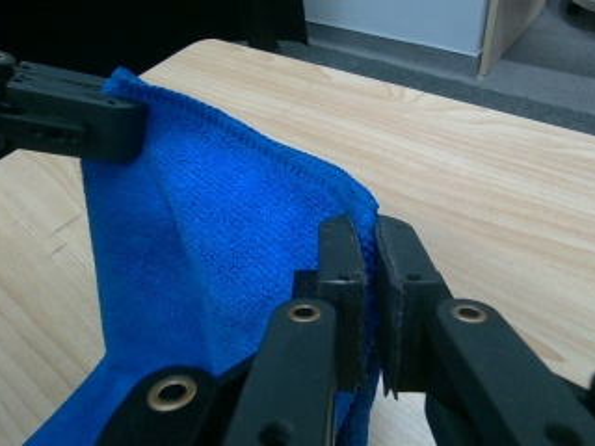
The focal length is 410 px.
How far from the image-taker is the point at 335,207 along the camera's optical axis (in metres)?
0.10

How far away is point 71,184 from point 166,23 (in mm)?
1116

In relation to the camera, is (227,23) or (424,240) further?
(227,23)

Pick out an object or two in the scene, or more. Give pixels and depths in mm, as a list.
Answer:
- towel (212, 131): 146 mm

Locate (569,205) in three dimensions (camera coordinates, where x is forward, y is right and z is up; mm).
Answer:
(253, 180, 12)

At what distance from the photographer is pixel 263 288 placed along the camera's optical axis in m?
0.11

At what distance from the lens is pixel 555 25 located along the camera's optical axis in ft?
4.82

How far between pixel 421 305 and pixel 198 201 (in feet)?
0.33

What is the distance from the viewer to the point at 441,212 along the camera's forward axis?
26.9 centimetres

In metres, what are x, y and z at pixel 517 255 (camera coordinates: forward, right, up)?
(0.237, 0.134, -0.020)

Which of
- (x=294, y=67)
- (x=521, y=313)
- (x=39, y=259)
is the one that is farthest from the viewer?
(x=294, y=67)

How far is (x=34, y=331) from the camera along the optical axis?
26.9 cm

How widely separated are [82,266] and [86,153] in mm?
178

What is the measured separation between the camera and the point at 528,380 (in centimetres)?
4.7

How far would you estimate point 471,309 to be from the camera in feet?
0.21

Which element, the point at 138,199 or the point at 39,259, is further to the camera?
the point at 39,259

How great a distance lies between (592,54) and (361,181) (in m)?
1.50

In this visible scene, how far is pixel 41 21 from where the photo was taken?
3.351 feet
